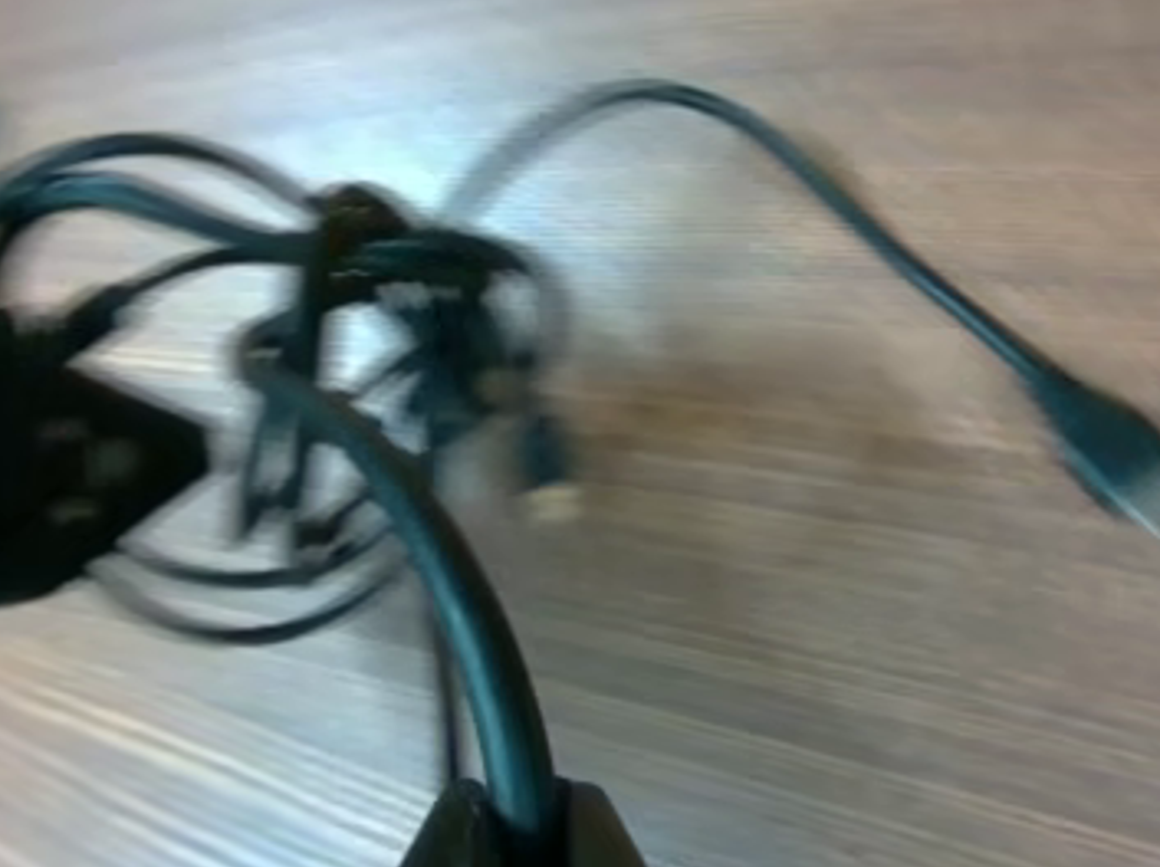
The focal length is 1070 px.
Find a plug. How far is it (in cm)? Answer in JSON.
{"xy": [1118, 451], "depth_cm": 26.5}
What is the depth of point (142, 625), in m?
0.42
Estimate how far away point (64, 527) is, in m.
0.25
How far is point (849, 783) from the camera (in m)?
0.29
